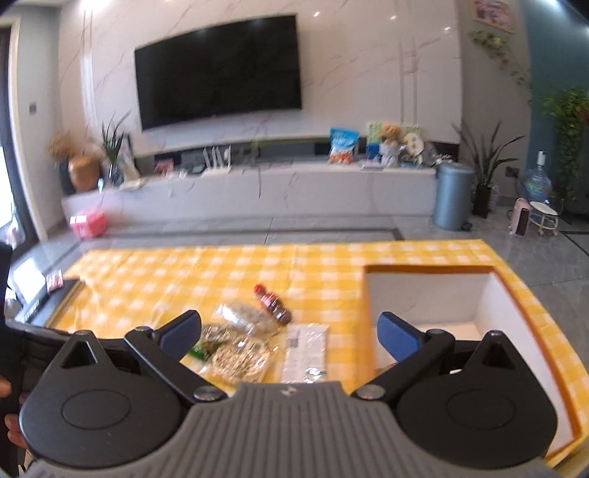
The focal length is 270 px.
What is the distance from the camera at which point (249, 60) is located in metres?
1.455

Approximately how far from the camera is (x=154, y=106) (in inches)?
63.89

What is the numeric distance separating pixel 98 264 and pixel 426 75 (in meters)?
2.093

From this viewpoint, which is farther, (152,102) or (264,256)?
(152,102)

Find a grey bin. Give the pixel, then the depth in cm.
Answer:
(451, 197), 143.4 cm

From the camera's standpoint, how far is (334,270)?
0.546 m

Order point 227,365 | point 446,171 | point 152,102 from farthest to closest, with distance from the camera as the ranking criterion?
point 152,102
point 446,171
point 227,365

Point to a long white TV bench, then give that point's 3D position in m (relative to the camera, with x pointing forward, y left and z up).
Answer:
(258, 188), at (1.726, 0.206, 0.382)

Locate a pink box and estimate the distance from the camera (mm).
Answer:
(88, 224), 1702 mm

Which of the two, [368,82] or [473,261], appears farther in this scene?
[368,82]

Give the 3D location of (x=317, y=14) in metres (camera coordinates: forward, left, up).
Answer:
(1.323, -0.174, 1.540)

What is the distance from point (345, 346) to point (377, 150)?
1.666 meters

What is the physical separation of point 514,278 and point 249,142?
1772 millimetres

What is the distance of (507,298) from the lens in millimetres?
281

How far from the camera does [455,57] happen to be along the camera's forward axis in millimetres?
1346

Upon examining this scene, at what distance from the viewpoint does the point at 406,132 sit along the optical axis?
5.451 feet

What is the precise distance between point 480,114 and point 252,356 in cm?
222.0

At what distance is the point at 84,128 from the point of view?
1773 mm

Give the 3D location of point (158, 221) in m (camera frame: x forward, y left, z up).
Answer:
(1.901, 0.992, 0.197)

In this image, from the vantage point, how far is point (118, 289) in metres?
0.525
